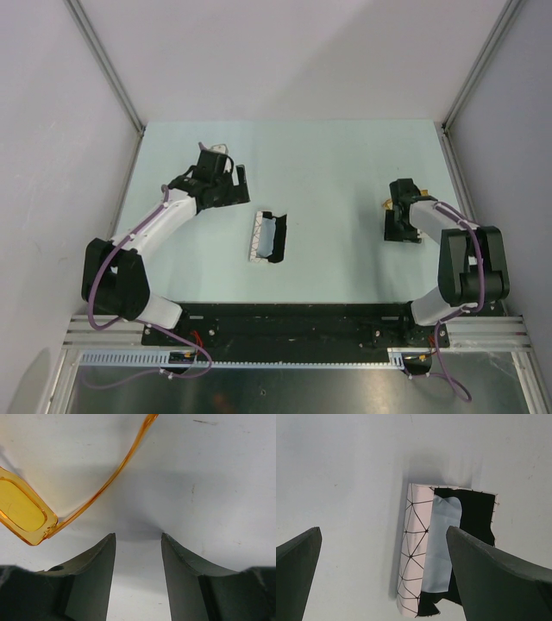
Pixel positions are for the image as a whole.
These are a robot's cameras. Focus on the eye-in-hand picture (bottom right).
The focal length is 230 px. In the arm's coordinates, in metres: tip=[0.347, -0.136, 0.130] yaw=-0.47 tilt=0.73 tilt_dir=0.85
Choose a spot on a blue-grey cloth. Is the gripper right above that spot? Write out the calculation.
Blue-grey cloth: pixel (442, 544)
Spot straight below the gripper: (362, 498)
Offset right in the image ~ 0.097 m
Offset up in the image ~ -0.062 m
Image right, in the arm's axes = (cos(yaw), sin(yaw)) = (cos(-0.47), sin(-0.47)) = (0.892, -0.453)
Image up, in the arm's axes = (-sin(yaw), cos(yaw)) = (0.453, 0.892)
Move = offset right * image right + offset up * image up = 0.097 * (0.892, -0.453) + (-0.062) * (0.453, 0.892) = (0.058, -0.099) m
Goal = tip + move = (0.347, -0.136) + (0.058, -0.099) = (0.405, -0.235) m
Distance to move = sqrt(0.058**2 + (-0.099)**2) = 0.115 m
Lined up (within 0.02 m)? 0.115 >= 0.02, so no
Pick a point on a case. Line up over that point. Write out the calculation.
Case: pixel (415, 550)
Spot straight below the gripper: (362, 498)
Offset right in the image ~ 0.057 m
Offset up in the image ~ -0.059 m
Image right, in the arm's axes = (cos(yaw), sin(yaw)) = (cos(-0.47), sin(-0.47)) = (0.892, -0.453)
Image up, in the arm's axes = (-sin(yaw), cos(yaw)) = (0.453, 0.892)
Move = offset right * image right + offset up * image up = 0.057 * (0.892, -0.453) + (-0.059) * (0.453, 0.892) = (0.024, -0.078) m
Goal = tip + move = (0.347, -0.136) + (0.024, -0.078) = (0.371, -0.214) m
Distance to move = sqrt(0.024**2 + (-0.078)**2) = 0.082 m
Lined up to begin with (within 0.02 m)? 0.082 >= 0.02, so no
